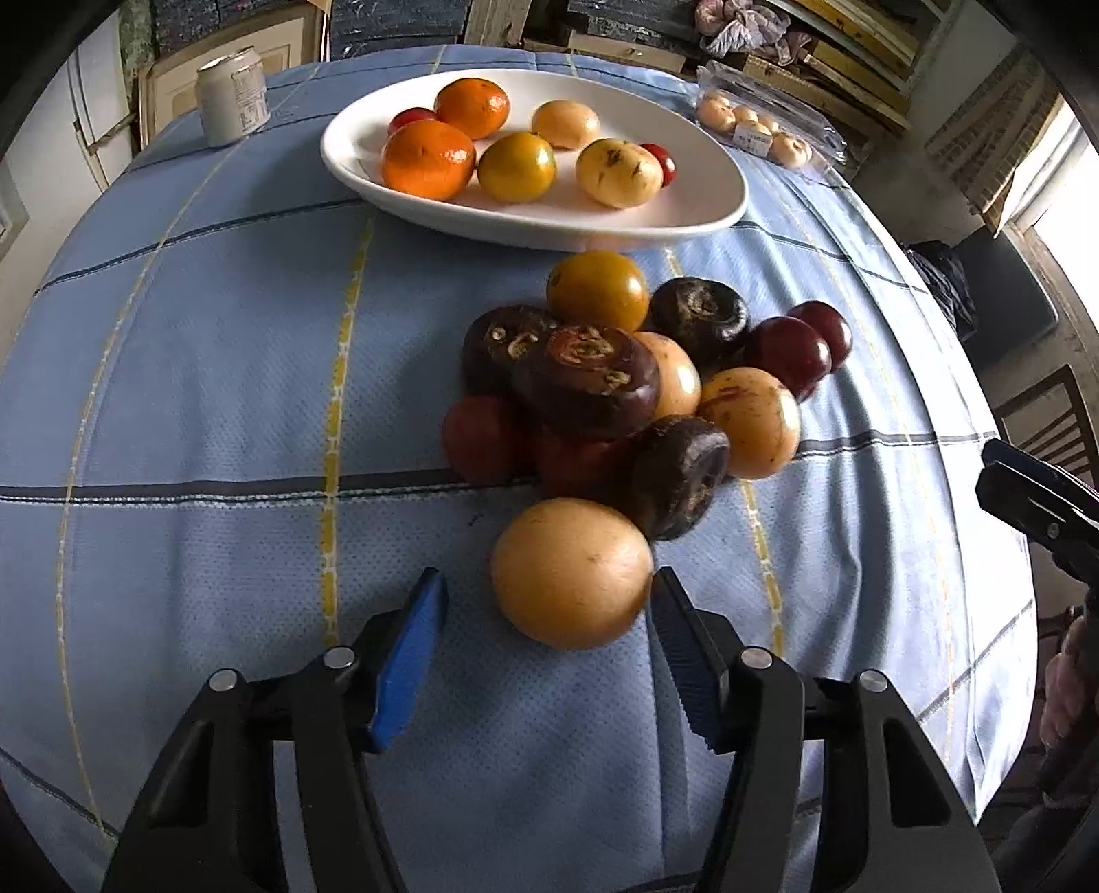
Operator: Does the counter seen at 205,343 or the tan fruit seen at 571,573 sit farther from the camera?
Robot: The counter
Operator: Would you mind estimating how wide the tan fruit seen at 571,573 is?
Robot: 4.3cm
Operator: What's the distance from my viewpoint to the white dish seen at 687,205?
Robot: 20.5cm
